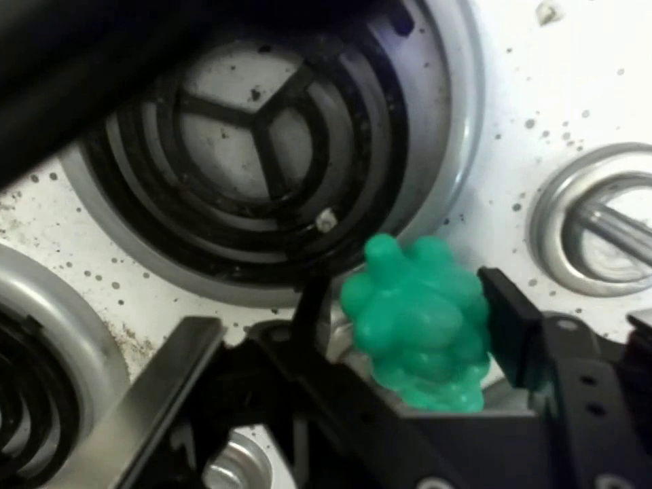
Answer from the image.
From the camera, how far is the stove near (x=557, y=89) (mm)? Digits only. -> 148
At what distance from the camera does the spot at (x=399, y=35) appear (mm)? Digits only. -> 139
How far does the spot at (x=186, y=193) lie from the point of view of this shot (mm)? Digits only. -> 162
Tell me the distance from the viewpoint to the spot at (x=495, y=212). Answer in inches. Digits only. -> 6.4
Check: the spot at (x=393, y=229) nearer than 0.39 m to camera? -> Yes.
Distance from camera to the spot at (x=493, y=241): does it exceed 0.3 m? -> No.
